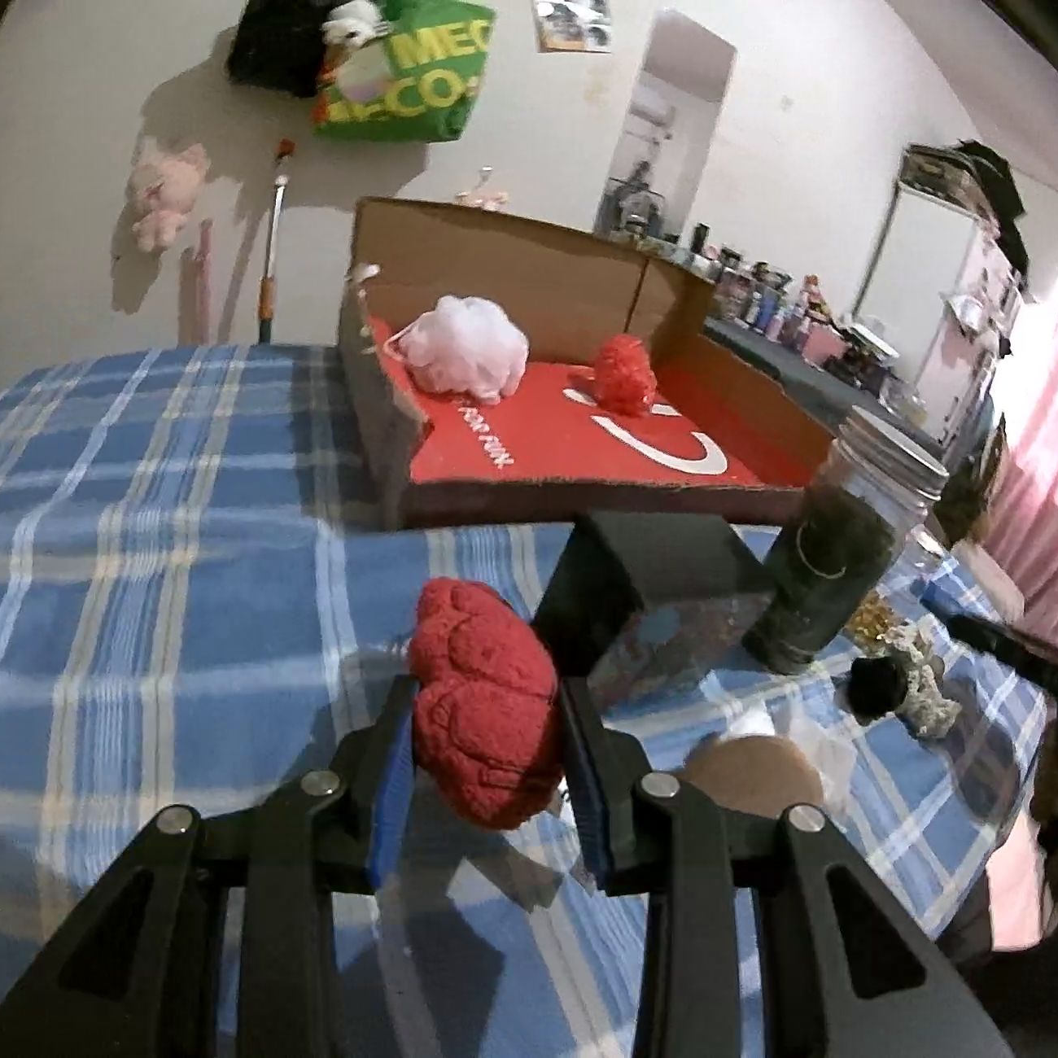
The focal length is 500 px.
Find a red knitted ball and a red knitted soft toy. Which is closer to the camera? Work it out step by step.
Red knitted ball: at (624, 377), depth ≈ 39.0 cm
Red knitted soft toy: at (484, 705), depth ≈ 10.4 cm
Depths: 10.4 < 39.0
Closer to the camera: red knitted soft toy
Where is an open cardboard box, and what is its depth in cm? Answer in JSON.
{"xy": [570, 456], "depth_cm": 32.0}
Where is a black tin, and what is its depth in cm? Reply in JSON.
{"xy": [651, 603], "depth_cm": 13.3}
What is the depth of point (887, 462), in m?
0.150
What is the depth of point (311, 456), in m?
0.260
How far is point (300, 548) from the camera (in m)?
0.198
